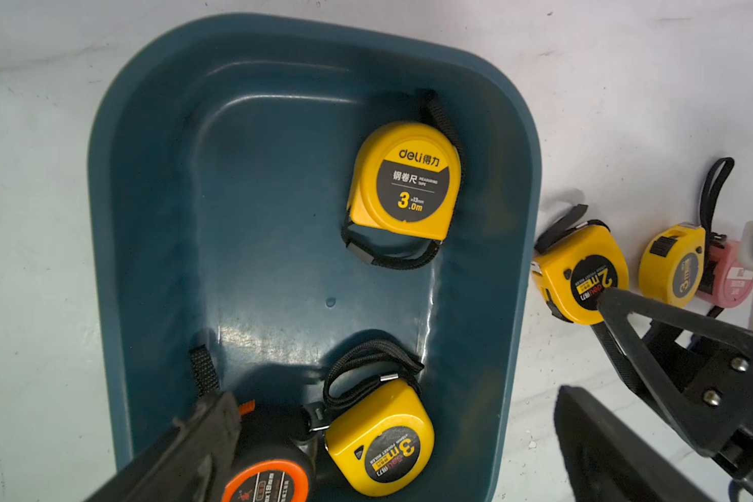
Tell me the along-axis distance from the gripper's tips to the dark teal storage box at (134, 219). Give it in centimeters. 4.0 cm.
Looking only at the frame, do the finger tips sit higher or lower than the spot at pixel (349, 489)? Higher.
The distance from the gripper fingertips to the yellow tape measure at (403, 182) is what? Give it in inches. 3.9 in.
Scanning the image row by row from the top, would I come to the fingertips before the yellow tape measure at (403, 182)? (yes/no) No.
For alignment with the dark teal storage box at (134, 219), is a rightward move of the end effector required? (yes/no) No.
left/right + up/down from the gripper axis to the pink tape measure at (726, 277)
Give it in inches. 11.9 in right; 3.9 in down.
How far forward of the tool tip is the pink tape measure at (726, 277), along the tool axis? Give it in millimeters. 180 mm.
